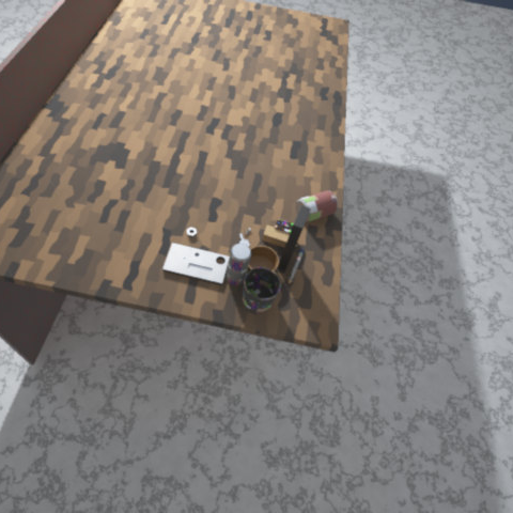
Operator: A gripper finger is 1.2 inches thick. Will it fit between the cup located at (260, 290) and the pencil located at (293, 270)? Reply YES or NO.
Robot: YES
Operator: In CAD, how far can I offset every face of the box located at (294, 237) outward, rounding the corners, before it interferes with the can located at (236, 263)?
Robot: 3.9 inches
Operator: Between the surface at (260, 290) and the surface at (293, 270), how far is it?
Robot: 4.6 inches
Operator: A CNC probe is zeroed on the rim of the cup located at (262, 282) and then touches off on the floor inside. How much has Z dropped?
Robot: 3.1 inches
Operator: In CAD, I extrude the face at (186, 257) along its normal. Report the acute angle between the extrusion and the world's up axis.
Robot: 0°
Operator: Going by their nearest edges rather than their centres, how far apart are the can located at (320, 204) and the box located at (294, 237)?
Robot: 4.3 inches
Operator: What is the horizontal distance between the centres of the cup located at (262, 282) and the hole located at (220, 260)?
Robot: 5.8 inches
